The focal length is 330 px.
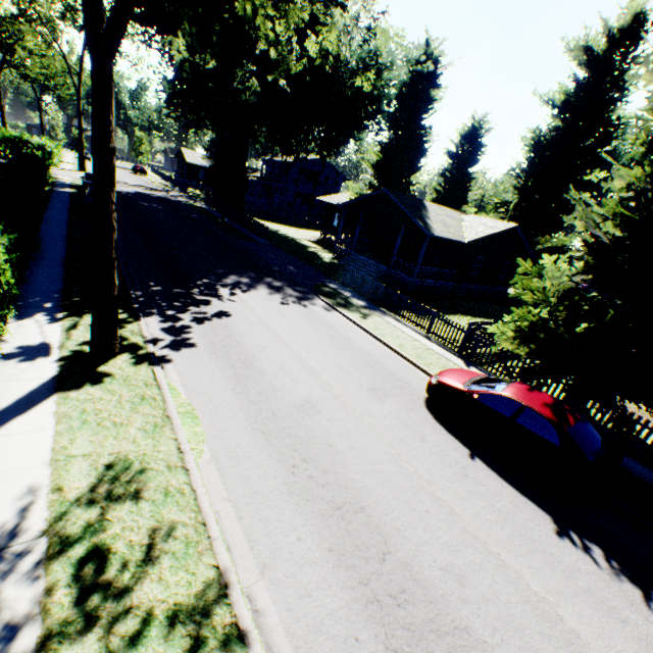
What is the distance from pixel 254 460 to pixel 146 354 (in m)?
4.60

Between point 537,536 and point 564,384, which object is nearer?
point 537,536

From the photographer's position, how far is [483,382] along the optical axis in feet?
32.2

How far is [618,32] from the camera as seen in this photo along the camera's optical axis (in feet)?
87.7

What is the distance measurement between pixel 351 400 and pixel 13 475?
714 centimetres

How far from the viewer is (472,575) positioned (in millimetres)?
5531

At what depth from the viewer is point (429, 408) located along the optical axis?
33.3 ft

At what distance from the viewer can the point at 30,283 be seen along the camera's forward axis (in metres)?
11.2

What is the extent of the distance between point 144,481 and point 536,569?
7.14 m

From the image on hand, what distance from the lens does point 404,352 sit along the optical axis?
13508mm

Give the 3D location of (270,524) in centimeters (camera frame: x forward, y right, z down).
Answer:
(551, -94, 335)

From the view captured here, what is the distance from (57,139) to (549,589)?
359 feet

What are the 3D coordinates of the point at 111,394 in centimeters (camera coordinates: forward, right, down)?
(725, -477, 151)

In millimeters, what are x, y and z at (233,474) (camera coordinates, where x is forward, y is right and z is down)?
(6238, -1784, 2836)

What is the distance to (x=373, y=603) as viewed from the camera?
4.79 metres

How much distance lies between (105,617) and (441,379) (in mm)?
9028

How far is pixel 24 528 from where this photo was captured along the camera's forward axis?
4512mm

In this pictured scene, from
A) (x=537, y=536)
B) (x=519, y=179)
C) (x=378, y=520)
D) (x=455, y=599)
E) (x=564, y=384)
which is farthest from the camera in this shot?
(x=519, y=179)

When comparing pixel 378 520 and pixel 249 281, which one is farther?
pixel 249 281

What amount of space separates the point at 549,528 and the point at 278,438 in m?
6.08

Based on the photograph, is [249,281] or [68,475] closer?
[68,475]

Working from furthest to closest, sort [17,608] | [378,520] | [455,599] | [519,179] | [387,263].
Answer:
[519,179], [387,263], [378,520], [455,599], [17,608]

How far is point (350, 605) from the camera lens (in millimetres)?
4695
